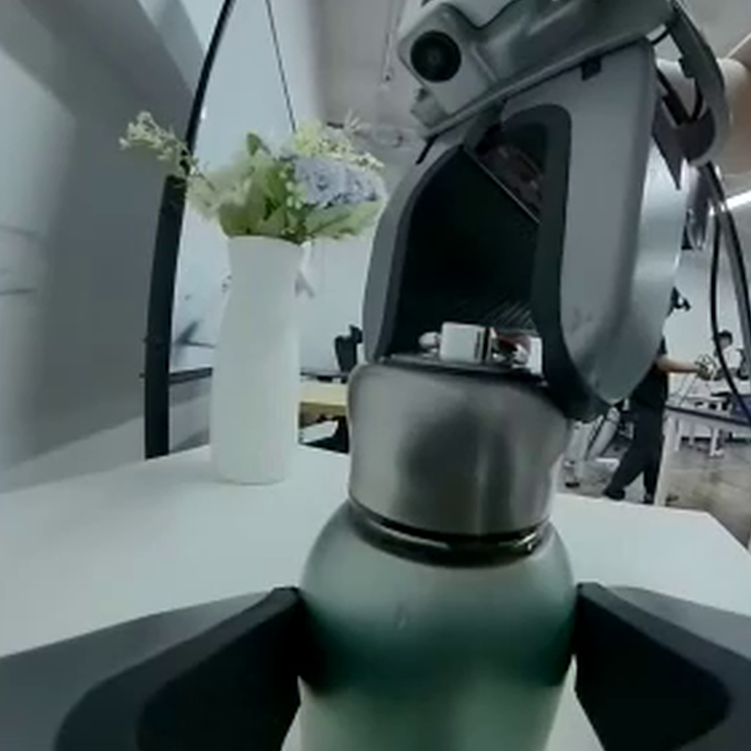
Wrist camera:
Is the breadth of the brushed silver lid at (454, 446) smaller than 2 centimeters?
No.
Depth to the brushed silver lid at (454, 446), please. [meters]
0.089 meters.
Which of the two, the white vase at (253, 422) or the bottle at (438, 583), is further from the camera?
The white vase.
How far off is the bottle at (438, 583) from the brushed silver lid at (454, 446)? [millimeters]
31 millimeters.
